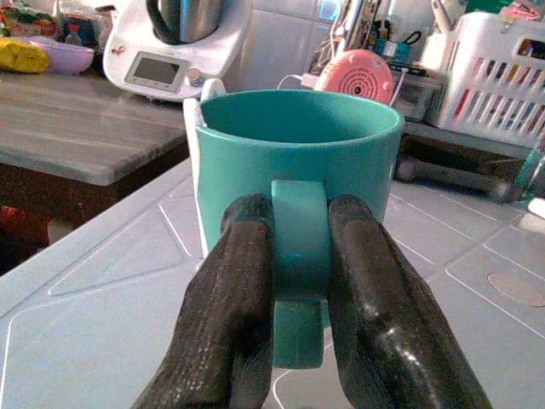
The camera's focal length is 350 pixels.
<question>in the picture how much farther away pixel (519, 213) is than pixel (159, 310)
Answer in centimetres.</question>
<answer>About 32.5 cm</answer>
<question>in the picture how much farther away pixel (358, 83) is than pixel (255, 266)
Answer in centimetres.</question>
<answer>About 51.7 cm</answer>
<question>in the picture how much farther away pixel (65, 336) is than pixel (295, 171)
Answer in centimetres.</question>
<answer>About 7.8 cm</answer>
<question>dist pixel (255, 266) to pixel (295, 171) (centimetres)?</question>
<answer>About 4.0 cm</answer>
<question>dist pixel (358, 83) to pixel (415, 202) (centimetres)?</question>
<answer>About 22.9 cm</answer>
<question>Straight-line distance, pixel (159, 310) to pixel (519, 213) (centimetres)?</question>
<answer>About 55.4 cm</answer>
